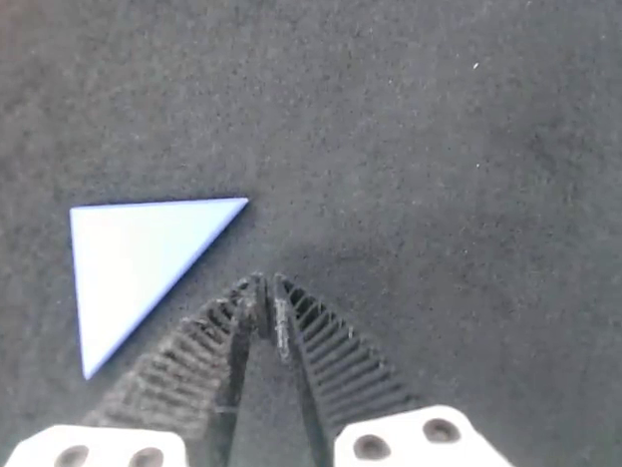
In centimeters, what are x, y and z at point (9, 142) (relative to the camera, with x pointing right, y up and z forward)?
(-8.7, 2.6, 13.1)

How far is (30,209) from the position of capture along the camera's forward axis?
0.435 feet

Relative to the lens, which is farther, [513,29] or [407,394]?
[513,29]

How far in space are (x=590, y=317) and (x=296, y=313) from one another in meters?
0.114

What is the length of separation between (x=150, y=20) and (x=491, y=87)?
0.359ft

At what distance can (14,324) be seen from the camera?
0.134m

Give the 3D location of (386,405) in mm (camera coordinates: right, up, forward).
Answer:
(14, -31, 81)

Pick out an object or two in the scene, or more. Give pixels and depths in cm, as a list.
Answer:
- purple triangle [131, 254]: 13.1 cm

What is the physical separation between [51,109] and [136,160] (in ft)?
0.089

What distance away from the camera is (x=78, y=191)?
134 mm

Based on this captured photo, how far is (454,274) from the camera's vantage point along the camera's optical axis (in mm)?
151

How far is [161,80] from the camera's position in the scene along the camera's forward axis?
13.6 cm

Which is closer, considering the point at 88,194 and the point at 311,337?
the point at 311,337

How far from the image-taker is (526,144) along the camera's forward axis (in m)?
0.151

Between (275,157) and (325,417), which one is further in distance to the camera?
(275,157)

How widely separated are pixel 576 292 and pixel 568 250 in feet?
0.050

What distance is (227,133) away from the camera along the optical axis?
0.139 metres

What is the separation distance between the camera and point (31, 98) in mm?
131
